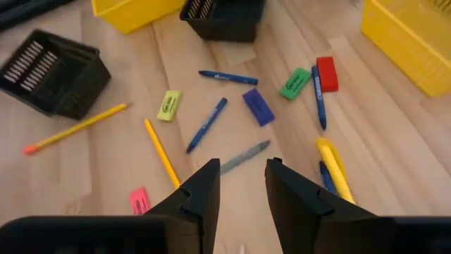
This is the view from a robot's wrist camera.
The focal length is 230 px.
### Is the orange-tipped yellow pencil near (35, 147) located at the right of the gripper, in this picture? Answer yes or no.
No

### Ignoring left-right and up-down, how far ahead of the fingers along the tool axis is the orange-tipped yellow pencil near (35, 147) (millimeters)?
214 mm

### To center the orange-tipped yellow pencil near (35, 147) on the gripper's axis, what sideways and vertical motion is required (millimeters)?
Left: 294 mm and down: 91 mm

